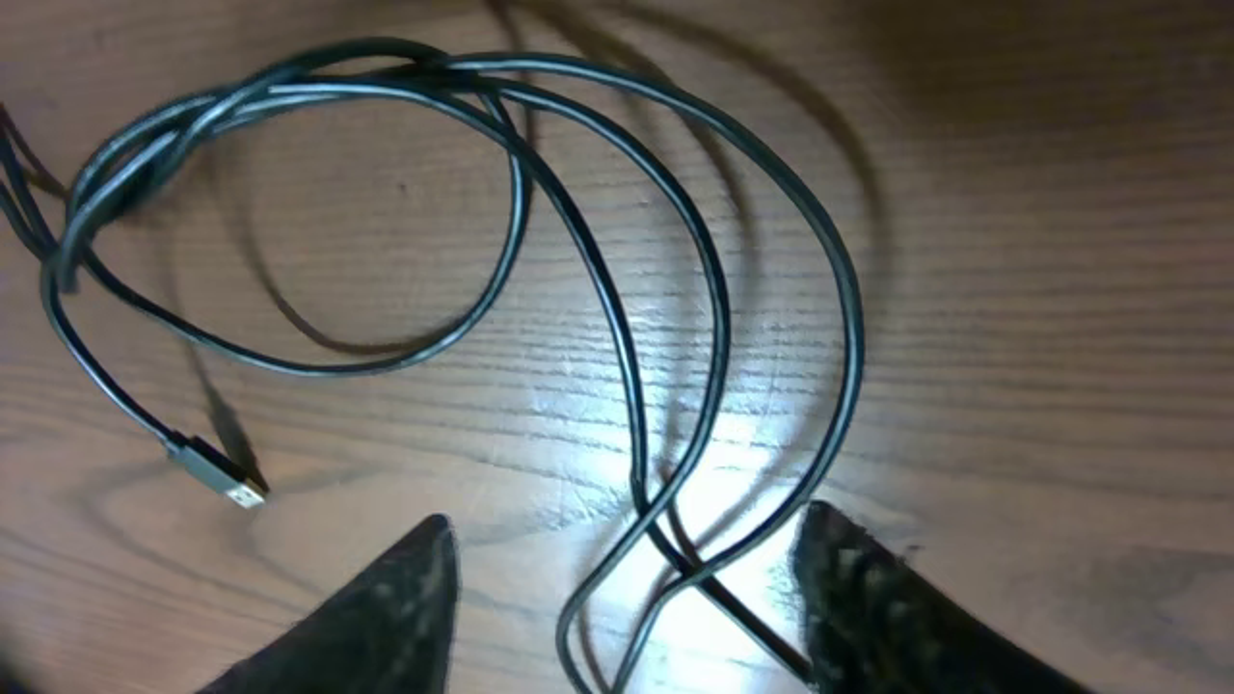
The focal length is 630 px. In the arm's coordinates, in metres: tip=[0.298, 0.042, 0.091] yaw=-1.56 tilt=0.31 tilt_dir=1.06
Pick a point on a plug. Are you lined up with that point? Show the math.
Plug: at (214, 473)
Going straight down, the gripper lands at: (702, 372)
Offset right in the picture ≈ -0.197 m
Offset up in the picture ≈ -0.061 m
Picture right, in the arm's axes = (cos(yaw), sin(yaw)) = (cos(-1.56), sin(-1.56)) = (0.011, -1.000)
Picture up, in the arm's axes = (-sin(yaw), cos(yaw)) = (1.000, 0.011)
Move = offset right · picture right + offset up · picture up = -0.197 · (0.011, -1.000) + (-0.061) · (1.000, 0.011) = (-0.063, 0.196) m
Target = tip + move = (0.298, 0.042) + (-0.063, 0.196) = (0.235, 0.238) m
Length of the move = √((-0.063)² + 0.196²) = 0.206 m
Lined up (within 0.02 m)? 0.206 ≥ 0.02, so no
